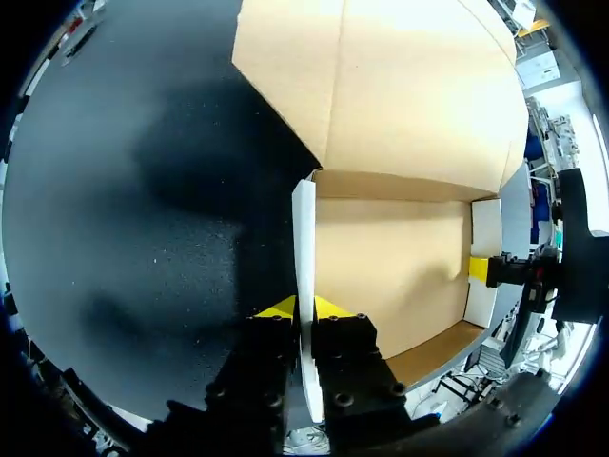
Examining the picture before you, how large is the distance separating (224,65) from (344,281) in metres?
0.17

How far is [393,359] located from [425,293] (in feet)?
0.20

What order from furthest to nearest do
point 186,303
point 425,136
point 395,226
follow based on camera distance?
point 395,226
point 186,303
point 425,136

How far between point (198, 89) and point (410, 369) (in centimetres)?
25.3

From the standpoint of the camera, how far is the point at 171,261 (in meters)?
0.10

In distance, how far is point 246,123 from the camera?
0.11 m

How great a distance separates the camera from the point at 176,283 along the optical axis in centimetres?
9.5

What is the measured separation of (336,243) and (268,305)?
54 millimetres

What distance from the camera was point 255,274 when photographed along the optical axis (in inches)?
4.24

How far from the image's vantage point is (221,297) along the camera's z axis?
102mm

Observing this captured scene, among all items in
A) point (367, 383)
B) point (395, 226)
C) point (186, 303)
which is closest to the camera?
point (367, 383)

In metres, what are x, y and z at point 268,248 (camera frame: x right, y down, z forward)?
(-0.021, 0.014, 0.110)

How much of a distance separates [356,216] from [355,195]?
1.3 cm

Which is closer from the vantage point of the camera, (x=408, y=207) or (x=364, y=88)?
(x=364, y=88)

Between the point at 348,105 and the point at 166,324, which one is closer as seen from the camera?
the point at 348,105

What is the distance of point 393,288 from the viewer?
126 mm

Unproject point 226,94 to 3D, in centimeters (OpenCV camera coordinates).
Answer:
(-5.1, -8.3, 10.3)

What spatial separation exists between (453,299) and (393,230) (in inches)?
4.59

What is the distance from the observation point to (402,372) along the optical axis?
108 millimetres

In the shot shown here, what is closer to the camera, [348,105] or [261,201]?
[348,105]

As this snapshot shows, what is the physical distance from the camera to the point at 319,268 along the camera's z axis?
114 millimetres

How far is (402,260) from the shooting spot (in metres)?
0.13

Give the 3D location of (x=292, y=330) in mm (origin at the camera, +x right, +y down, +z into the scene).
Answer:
(-6, 45, 75)
